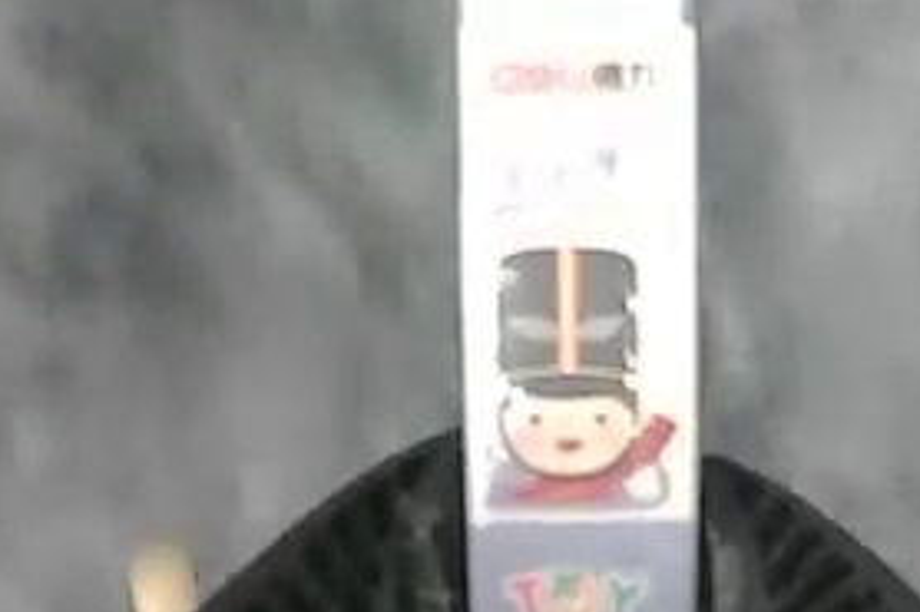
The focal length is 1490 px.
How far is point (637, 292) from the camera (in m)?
0.113
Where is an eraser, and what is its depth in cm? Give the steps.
Pixel: (574, 223)
Edge pixels: (462, 328), (697, 326)
Apparent size = √((697 − 462)² + (328 − 326)²) = 235 px
Real size ≈ 1.8 cm
Depth = focal length × real size / apparent size = 1490 × 1.8 / 235 = 11.4 cm
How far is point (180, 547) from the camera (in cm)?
13.1
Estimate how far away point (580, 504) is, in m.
0.117
